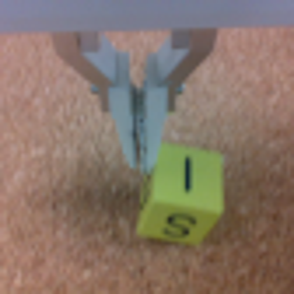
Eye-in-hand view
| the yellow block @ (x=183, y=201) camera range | 6.6 inches |
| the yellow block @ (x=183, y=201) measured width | 1.4 inches |
